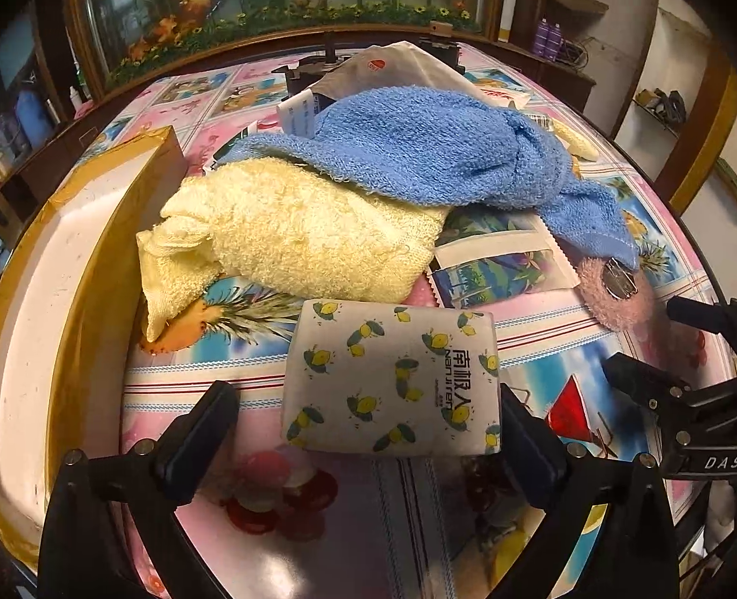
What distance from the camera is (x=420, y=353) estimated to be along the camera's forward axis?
0.277 ft

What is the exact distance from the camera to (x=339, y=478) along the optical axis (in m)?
0.082

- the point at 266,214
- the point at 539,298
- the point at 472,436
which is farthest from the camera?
the point at 539,298

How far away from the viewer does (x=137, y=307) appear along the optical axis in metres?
0.113

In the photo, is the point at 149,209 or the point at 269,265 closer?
the point at 269,265

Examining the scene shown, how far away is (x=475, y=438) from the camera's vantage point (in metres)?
0.074

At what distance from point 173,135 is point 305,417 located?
211mm

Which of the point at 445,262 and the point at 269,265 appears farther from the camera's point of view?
the point at 445,262

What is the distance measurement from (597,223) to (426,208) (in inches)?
4.39

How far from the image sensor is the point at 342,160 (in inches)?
3.85

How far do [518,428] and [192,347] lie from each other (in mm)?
120

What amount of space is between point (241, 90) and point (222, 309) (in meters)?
0.321

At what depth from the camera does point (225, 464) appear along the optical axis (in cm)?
8.1

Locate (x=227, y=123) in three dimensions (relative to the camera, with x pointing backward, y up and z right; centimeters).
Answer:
(-21.4, 16.1, -12.7)

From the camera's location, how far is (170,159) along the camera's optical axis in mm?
154

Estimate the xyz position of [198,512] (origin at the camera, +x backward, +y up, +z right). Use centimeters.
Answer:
(-7.0, -7.3, -5.8)

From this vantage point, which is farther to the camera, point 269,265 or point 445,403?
point 269,265

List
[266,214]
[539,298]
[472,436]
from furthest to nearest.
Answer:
[539,298] → [266,214] → [472,436]

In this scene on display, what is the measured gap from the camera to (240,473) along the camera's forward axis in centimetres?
8.0

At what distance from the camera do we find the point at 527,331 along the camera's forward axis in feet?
0.367

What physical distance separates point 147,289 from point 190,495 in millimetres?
85

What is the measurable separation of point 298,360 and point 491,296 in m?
0.084

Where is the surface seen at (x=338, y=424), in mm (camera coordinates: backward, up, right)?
(-76, -34, -8)
